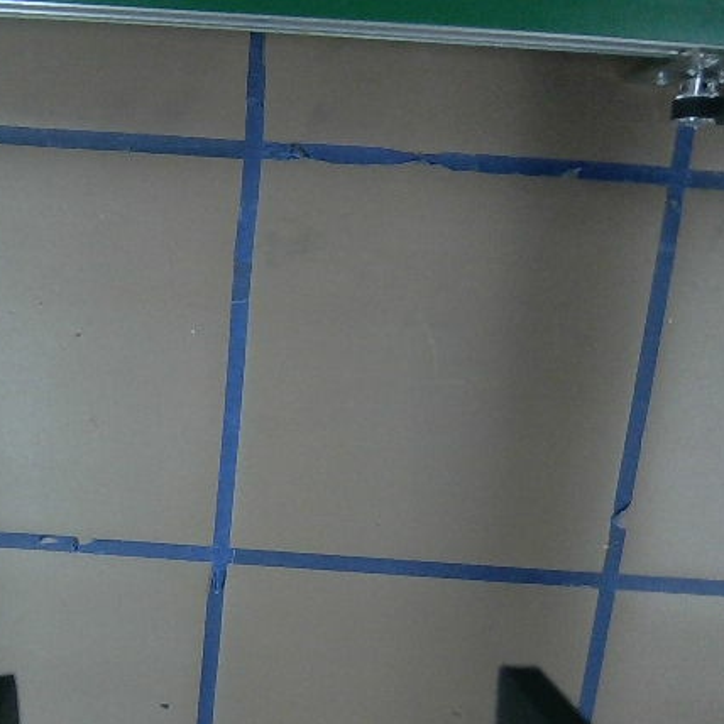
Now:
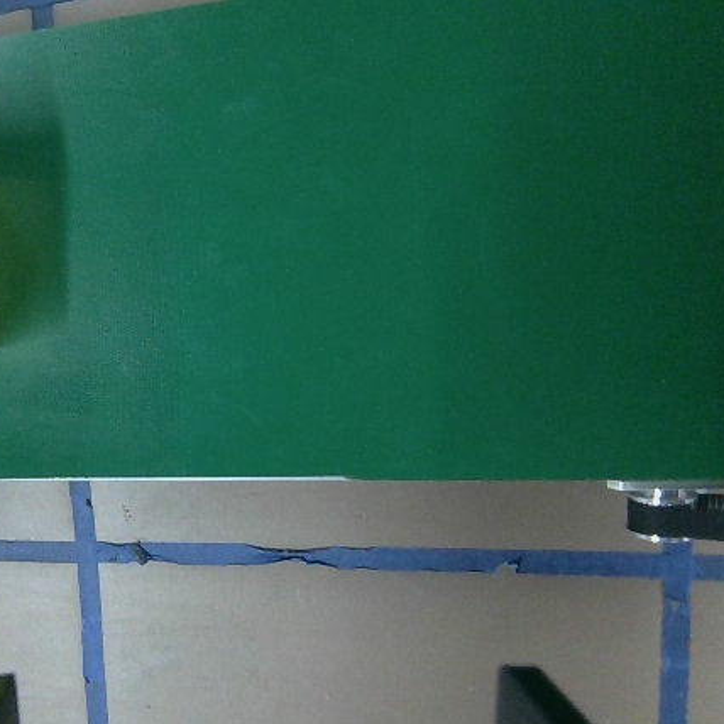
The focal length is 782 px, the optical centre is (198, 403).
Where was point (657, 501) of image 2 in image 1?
[696, 93]
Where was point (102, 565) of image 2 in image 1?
[264, 161]
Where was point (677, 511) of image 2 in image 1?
[709, 101]
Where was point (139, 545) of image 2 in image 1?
[299, 145]
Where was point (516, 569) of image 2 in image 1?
[578, 173]
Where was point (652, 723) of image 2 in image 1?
[647, 291]
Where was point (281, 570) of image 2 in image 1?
[409, 170]
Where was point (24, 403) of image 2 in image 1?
out of view
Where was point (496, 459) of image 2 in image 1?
[631, 25]
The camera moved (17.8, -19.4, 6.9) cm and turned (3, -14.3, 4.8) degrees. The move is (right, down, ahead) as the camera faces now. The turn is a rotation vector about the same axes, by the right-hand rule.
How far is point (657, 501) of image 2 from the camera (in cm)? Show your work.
Match in image 1: (696, 93)
Lens distortion: small
Without the rotation = (696, 93) rotated by (-3, 14.3, -4.8) degrees = (977, 20)
Shift in y = 20 - 501 = -481 px
Pixels from centre = 20 - 403 = -383 px
Depth = (focal length × move down - pixels from centre × move ahead) / shift = (782 × (-19.4) - (-383) × 6.9) / (-481) = (-15170.8 - (-2642.7)) / (-481) = -12528.1 / (-481) = 26.0 cm
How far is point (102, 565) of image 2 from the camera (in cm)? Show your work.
Match in image 1: (264, 161)
Lens distortion: small
Without the rotation = (264, 161) rotated by (-3, 14.3, -4.8) degrees = (446, 181)
Shift in y = 181 - 565 = -384 px
Pixels from centre = 181 - 403 = -222 px
Depth = (focal length × move down - pixels from centre × move ahead) / shift = (782 × (-19.4) - (-222) × 6.9) / (-384) = (-15170.8 - (-1531.8)) / (-384) = -13639 / (-384) = 35.5 cm
